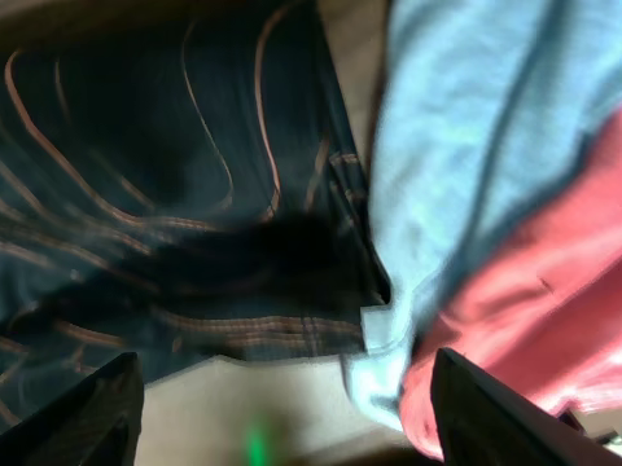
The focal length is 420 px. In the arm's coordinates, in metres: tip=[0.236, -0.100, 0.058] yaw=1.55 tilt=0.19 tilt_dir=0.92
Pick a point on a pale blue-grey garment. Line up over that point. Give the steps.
Pale blue-grey garment: pixel (516, 71)
Going straight down, the gripper lands at: (257, 238)
Error right in the picture: about 0.081 m
Error up in the picture: about 0.056 m
Picture right, in the arm's axes = (cos(yaw), sin(yaw)) = (cos(1.55), sin(1.55)) = (0.021, 1.000)
Picture up, in the arm's axes = (-sin(yaw), cos(yaw)) = (-1.000, 0.021)
Move = error right * picture right + error up * picture up = 0.081 * (0.021, 1.000) + 0.056 * (-1.000, 0.021) = (-0.054, 0.082) m
Target = tip + move = (0.236, -0.100) + (-0.054, 0.082) = (0.182, -0.018) m
Distance to move = sqrt((-0.054)^2 + 0.082^2) = 0.098 m
Lined up to begin with (within 0.02 m)? 0.098 >= 0.02, so no
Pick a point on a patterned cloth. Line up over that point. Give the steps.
Patterned cloth: pixel (119, 185)
Going straight down, the gripper lands at: (257, 238)
Error right in the picture: about -0.043 m
Error up in the picture: about 0.024 m
Picture right, in the arm's axes = (cos(yaw), sin(yaw)) = (cos(1.55), sin(1.55)) = (0.021, 1.000)
Picture up, in the arm's axes = (-sin(yaw), cos(yaw)) = (-1.000, 0.021)
Move = error right * picture right + error up * picture up = -0.043 * (0.021, 1.000) + 0.024 * (-1.000, 0.021) = (-0.025, -0.042) m
Target = tip + move = (0.236, -0.100) + (-0.025, -0.042) = (0.211, -0.142) m
Distance to move = sqrt((-0.025)^2 + (-0.042)^2) = 0.049 m
Lined up to begin with (within 0.02 m)? 0.049 >= 0.02, so no
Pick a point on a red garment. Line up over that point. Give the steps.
Red garment: pixel (574, 317)
Going straight down, the gripper lands at: (257, 238)
Error right in the picture: about 0.136 m
Error up in the picture: about -0.047 m
Picture right, in the arm's axes = (cos(yaw), sin(yaw)) = (cos(1.55), sin(1.55)) = (0.021, 1.000)
Picture up, in the arm's axes = (-sin(yaw), cos(yaw)) = (-1.000, 0.021)
Move = error right * picture right + error up * picture up = 0.136 * (0.021, 1.000) + (-0.047) * (-1.000, 0.021) = (0.050, 0.135) m
Target = tip + move = (0.236, -0.100) + (0.050, 0.135) = (0.286, 0.035) m
Distance to move = sqrt(0.050^2 + 0.135^2) = 0.144 m
Lined up to begin with (within 0.02 m)? 0.144 >= 0.02, so no
